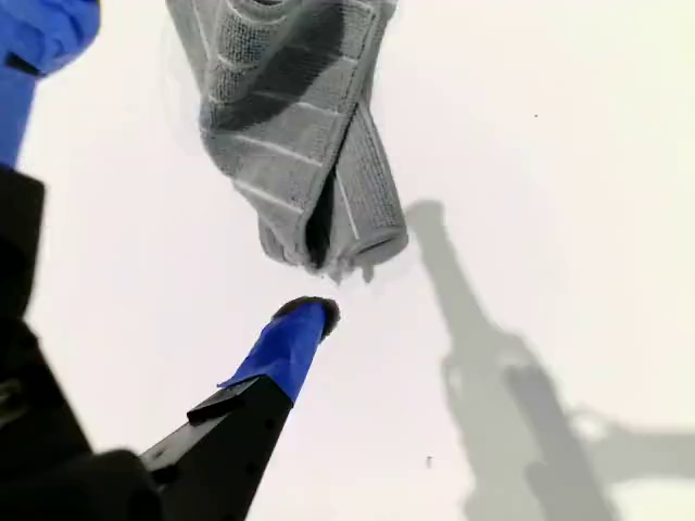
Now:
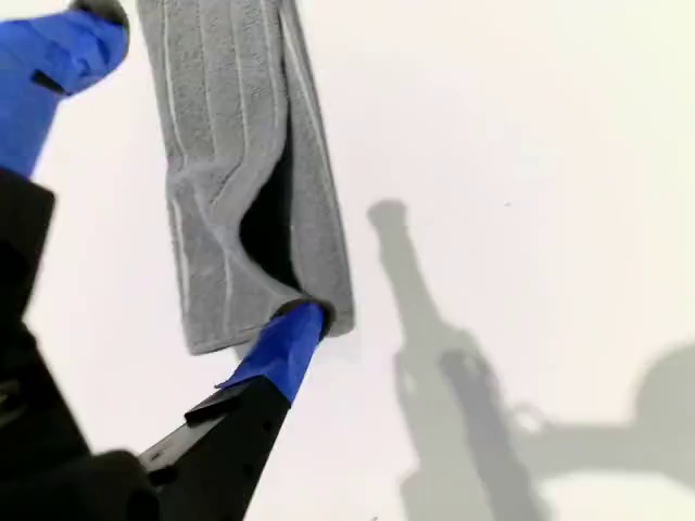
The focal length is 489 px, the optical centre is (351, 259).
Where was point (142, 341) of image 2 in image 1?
[172, 317]
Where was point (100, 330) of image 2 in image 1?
[132, 313]
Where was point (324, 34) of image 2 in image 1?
out of view
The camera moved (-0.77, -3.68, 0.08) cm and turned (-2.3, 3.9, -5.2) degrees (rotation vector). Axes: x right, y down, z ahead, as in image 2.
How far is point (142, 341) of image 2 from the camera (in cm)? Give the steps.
Same point in image 1: (172, 317)
Lens distortion: small
With the camera's turn undone = (172, 317) rotated by (2.3, -3.9, 5.2) degrees = (130, 280)
Shift in y = 280 - 341 = -61 px
Pixels from centre = 280 - 259 = 21 px
Depth = (focal length * move down - pixels from centre * move ahead) / shift = (489 * (-3.68) - 21 * 0.08) / (-61) = (-1799.52 - 1.68) / (-61) = -1801.2 / (-61) = 29.5 cm
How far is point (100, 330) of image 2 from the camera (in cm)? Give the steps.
Same point in image 1: (132, 313)
Lens distortion: small
With the camera's turn undone = (132, 313) rotated by (2.3, -3.9, 5.2) degrees = (88, 273)
Shift in y = 273 - 330 = -57 px
Pixels from centre = 273 - 259 = 14 px
Depth = (focal length * move down - pixels from centre * move ahead) / shift = (489 * (-3.68) - 14 * 0.08) / (-57) = (-1799.52 - 1.12) / (-57) = -1800.64 / (-57) = 31.6 cm
